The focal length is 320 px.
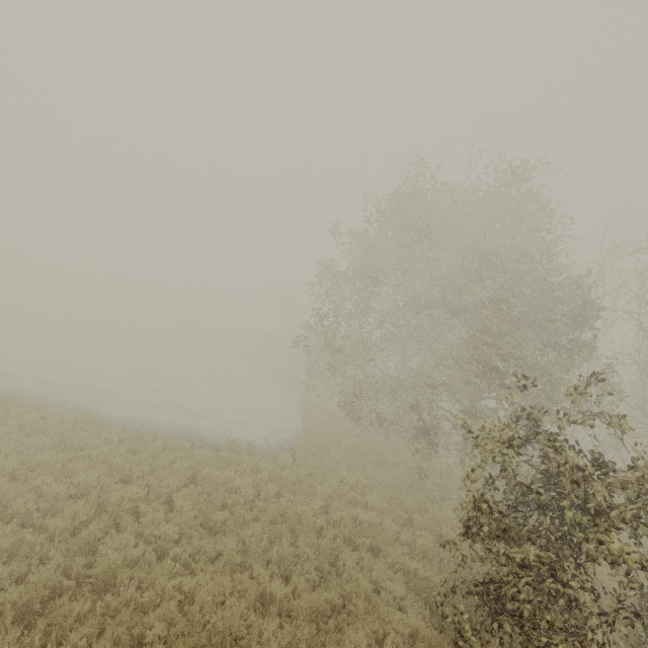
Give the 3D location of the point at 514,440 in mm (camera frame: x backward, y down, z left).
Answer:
(-5875, 2121, -3461)

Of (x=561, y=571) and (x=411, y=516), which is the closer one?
(x=561, y=571)

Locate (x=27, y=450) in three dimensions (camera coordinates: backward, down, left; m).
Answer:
(-9.65, 3.75, 8.82)

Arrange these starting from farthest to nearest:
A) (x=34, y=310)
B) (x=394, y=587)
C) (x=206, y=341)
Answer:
1. (x=206, y=341)
2. (x=34, y=310)
3. (x=394, y=587)

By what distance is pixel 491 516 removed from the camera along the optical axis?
603cm

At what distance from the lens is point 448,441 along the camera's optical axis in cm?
1498

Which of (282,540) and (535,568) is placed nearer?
(535,568)

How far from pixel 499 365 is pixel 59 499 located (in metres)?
13.5

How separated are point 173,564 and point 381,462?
1054 centimetres

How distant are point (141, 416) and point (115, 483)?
19.4ft

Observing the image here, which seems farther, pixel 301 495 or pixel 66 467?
pixel 301 495

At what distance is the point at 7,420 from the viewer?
10844 mm

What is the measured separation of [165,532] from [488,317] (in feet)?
42.8

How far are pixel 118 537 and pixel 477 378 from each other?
475 inches

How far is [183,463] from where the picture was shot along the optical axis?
10945 millimetres

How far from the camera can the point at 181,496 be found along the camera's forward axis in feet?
29.7

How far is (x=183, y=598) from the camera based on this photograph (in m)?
6.18

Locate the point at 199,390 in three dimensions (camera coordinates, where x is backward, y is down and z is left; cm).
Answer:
(-2252, 461, 862)

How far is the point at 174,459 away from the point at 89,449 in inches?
100

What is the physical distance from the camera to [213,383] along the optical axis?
1016 inches

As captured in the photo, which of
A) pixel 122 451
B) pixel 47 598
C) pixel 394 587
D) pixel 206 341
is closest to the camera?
pixel 47 598
